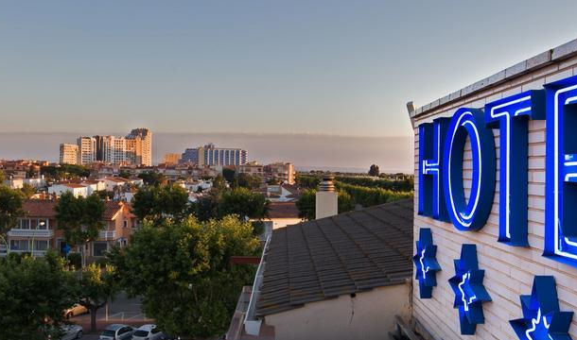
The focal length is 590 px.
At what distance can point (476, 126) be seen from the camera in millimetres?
7488

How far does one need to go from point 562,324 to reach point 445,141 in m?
3.49

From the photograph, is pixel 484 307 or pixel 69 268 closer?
pixel 484 307

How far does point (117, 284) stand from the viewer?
25.8 meters

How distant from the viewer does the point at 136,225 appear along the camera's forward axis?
66.7 meters

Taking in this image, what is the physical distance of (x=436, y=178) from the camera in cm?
962

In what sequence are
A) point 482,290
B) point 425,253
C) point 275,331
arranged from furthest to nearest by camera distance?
point 275,331 → point 425,253 → point 482,290

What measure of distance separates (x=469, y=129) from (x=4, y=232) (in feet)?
182

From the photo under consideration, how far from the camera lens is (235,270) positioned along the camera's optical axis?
26.1 meters

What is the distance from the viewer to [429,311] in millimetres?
10795

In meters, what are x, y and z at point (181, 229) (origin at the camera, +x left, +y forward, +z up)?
(4.66, 25.02, -2.60)

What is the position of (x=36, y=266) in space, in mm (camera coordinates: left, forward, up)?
(8620, 19040, -3348)

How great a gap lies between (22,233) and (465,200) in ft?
190

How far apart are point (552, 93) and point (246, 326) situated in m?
10.9

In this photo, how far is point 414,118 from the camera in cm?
1158

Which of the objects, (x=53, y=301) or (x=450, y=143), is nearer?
(x=450, y=143)

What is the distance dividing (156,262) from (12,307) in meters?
7.21

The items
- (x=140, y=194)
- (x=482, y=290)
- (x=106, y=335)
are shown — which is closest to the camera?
(x=482, y=290)

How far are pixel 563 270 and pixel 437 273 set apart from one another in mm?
4316

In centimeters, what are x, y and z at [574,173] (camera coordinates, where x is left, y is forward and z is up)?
(-224, 532, -3)

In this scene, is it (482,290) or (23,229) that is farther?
(23,229)

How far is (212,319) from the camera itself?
24832 mm

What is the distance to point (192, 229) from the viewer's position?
83.2 ft
